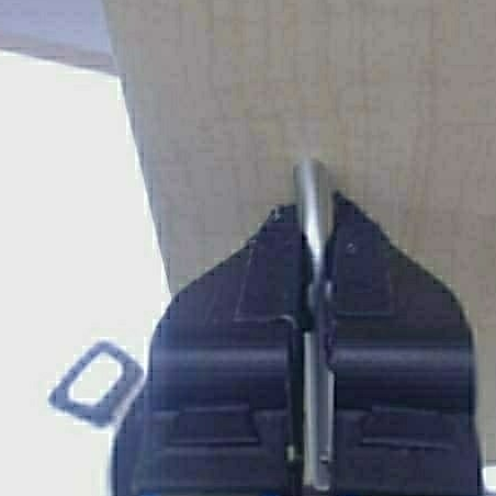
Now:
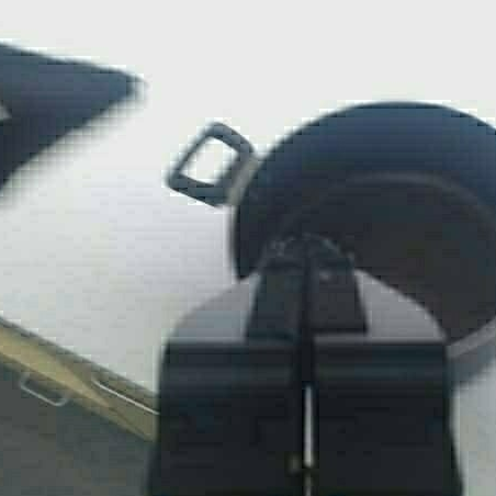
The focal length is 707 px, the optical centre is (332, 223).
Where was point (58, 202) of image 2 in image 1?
out of view
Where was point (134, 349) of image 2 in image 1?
out of view
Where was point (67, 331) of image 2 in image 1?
out of view
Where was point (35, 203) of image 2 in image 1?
out of view
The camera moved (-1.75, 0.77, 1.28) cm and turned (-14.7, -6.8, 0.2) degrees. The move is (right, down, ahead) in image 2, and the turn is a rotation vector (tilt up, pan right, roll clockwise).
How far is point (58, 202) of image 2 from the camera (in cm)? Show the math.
In image 1: out of view, so can't triangulate
Depth by eye ~ 62.1 cm
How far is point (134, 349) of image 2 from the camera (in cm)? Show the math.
In image 1: out of view, so can't triangulate
Depth by eye ~ 54.1 cm
